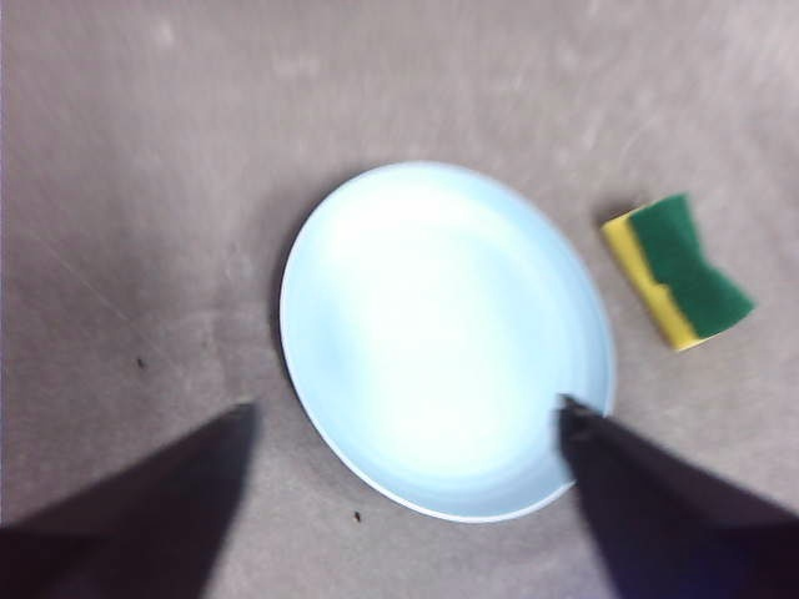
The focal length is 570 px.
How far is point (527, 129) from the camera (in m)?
0.434
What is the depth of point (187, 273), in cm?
28.8
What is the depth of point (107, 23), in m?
0.324
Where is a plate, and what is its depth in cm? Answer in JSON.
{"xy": [442, 337], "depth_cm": 32.8}
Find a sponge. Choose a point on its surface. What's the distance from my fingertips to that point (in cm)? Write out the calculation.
Where the fingertips would meet: at (408, 415), depth ≈ 13.3 cm
Sponge: at (682, 268), depth ≈ 40.0 cm
Forward = object depth - fingertip depth = 40.0 - 13.3 = 26.7 cm
Right of the fingertips ≈ 19.2 cm
Down from the fingertips ≈ -4.9 cm
Total distance = sqrt(forward^2 + right^2 + down^2) = sqrt(26.7^2 + 19.2^2 + (-4.9)^2) = 33.2 cm
